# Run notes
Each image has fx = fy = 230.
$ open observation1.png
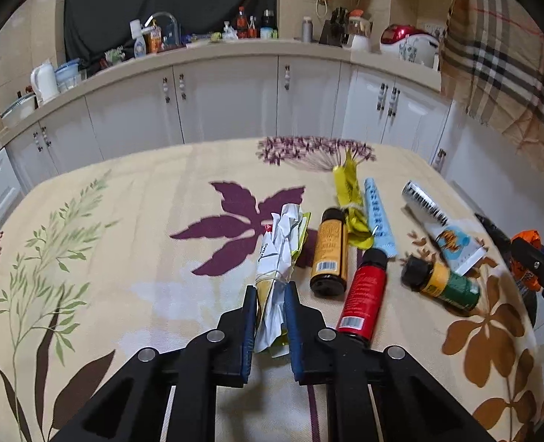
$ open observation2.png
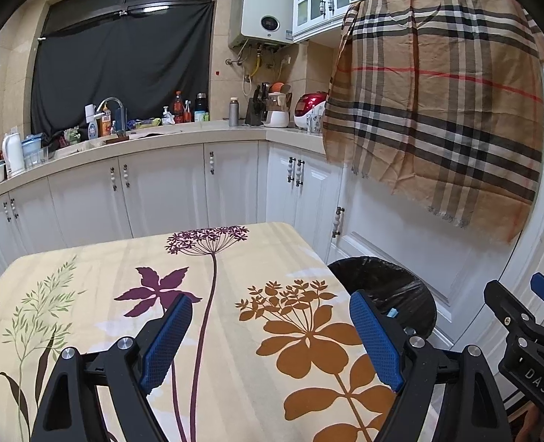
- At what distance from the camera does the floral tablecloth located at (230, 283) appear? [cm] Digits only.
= 32.2
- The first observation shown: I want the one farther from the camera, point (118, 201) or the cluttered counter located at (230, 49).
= cluttered counter located at (230, 49)
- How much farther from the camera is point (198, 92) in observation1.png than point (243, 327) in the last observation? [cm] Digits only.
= 55.8
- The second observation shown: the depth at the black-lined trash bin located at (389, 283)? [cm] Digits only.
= 49.6
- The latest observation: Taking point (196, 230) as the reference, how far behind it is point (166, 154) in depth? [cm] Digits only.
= 52.1
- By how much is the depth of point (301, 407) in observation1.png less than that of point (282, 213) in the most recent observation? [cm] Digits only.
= 108.8
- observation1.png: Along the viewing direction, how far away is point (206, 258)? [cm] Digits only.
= 16.0
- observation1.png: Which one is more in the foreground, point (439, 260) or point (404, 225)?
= point (439, 260)
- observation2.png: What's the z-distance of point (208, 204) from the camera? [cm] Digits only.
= 119.3
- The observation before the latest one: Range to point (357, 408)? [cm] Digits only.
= 4.2
